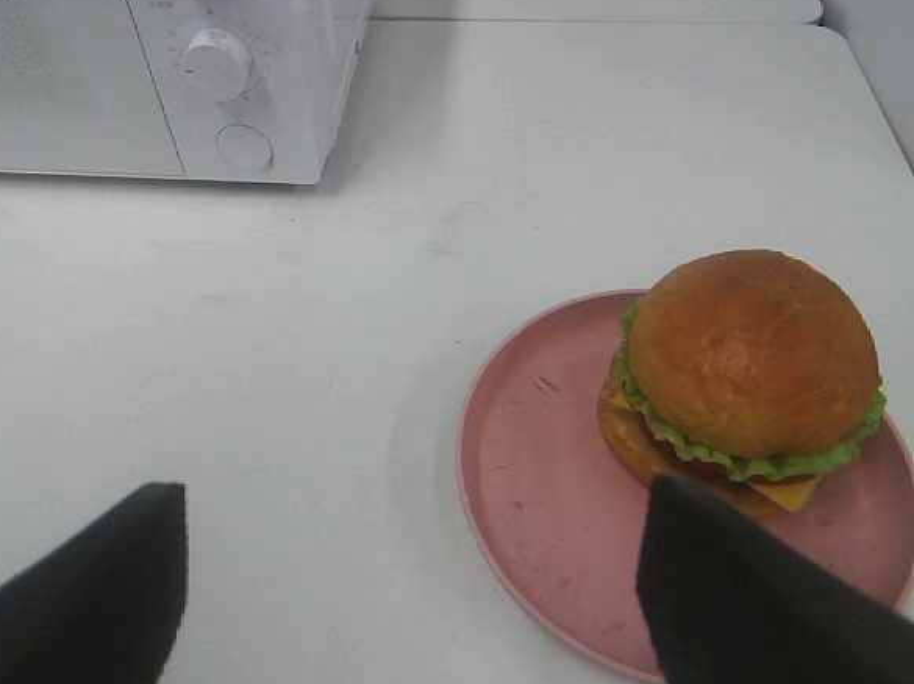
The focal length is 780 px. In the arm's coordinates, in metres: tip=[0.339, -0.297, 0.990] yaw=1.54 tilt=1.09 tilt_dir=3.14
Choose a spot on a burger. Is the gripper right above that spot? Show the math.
Burger: at (746, 372)
Where the gripper would land: below the picture
Error right in the picture: about 0.132 m
Error up in the picture: about 0.140 m
Picture right, in the arm's axes = (cos(yaw), sin(yaw)) = (cos(1.54), sin(1.54)) = (0.031, 1.000)
Picture up, in the arm's axes = (-sin(yaw), cos(yaw)) = (-1.000, 0.031)
Move = error right * picture right + error up * picture up = 0.132 * (0.031, 1.000) + 0.140 * (-1.000, 0.031) = (-0.136, 0.136) m
Goal = tip + move = (0.339, -0.297) + (-0.136, 0.136) = (0.203, -0.161) m
Length of the move = sqrt((-0.136)^2 + 0.136^2) = 0.192 m
Lined up (within 0.02 m)? 0.192 >= 0.02, so no
